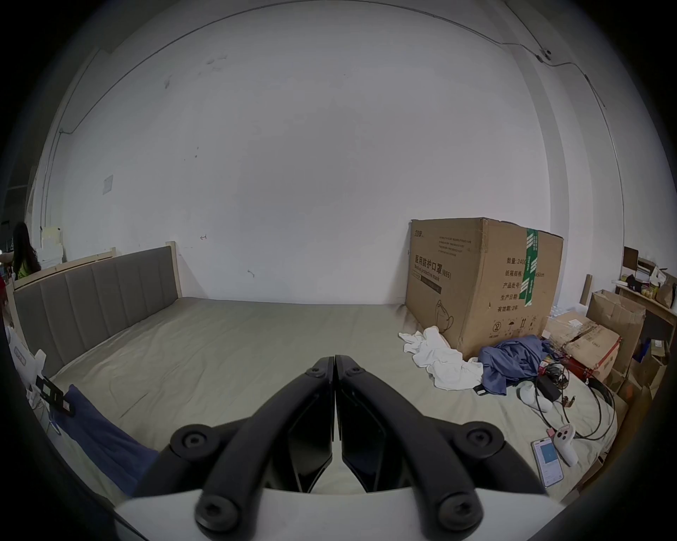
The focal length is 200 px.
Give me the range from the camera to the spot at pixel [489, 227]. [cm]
47.2 cm
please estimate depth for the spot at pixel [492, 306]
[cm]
52.4 cm
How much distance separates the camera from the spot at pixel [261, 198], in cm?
103.4 cm
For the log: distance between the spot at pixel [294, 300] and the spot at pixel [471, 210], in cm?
124.3 cm
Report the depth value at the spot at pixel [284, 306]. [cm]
106.8 cm
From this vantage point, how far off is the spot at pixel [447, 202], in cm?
104.3 cm
